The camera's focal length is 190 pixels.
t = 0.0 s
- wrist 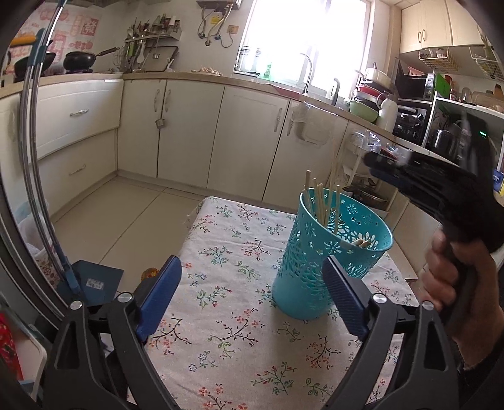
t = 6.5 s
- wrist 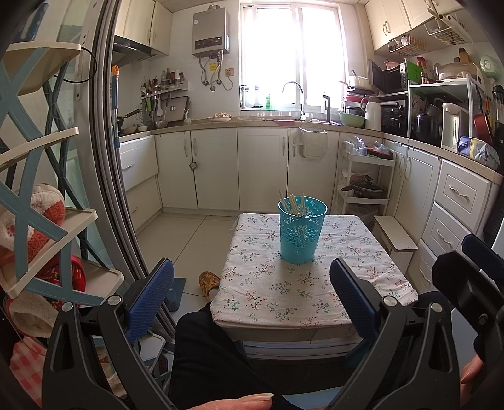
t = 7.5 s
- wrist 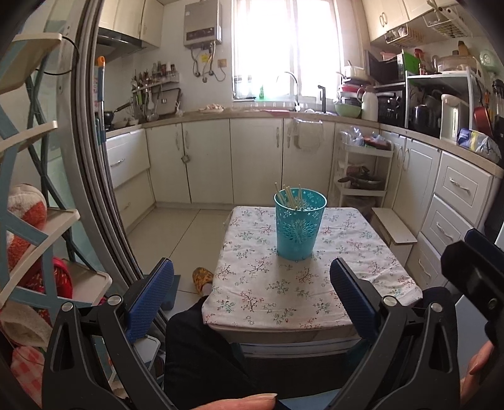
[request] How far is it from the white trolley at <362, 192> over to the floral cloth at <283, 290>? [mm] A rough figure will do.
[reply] 997
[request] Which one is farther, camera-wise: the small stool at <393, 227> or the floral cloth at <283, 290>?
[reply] small stool
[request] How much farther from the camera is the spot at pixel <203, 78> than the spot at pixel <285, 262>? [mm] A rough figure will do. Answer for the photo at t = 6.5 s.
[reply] 1081
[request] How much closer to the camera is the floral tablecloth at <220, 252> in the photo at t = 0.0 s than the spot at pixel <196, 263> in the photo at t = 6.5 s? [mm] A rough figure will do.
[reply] 803
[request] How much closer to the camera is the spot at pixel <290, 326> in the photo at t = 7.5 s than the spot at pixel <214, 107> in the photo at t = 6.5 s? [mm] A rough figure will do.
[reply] 1436
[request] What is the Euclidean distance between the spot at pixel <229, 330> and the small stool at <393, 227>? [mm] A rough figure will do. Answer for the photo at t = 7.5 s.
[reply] 1009
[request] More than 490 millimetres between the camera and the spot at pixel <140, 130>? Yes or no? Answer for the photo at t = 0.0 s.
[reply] yes
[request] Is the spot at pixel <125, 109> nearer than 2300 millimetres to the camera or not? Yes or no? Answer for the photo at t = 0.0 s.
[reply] yes
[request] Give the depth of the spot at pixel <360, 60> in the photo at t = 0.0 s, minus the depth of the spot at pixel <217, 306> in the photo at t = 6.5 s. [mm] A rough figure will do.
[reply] 800
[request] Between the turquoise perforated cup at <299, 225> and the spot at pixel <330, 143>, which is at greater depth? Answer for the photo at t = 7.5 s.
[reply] spot at pixel <330, 143>
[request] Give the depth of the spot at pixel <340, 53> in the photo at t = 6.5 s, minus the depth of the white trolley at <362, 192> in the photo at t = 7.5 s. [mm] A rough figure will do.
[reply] 274
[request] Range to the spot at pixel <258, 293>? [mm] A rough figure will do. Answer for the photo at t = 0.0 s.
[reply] 271
